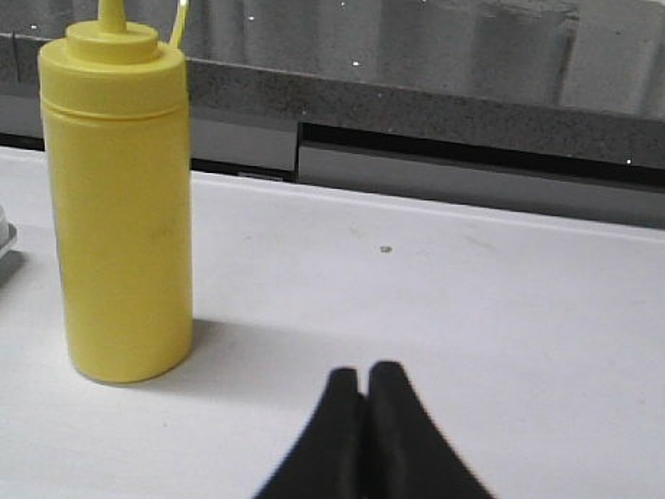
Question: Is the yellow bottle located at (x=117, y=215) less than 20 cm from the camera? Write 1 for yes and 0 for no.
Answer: 0

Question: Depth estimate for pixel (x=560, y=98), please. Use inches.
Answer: 22 in

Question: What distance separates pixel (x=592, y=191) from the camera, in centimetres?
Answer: 58 cm

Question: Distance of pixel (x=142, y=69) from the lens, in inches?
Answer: 12 in

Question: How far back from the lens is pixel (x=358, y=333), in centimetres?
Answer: 42 cm

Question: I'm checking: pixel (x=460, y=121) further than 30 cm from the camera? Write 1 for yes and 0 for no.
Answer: 1

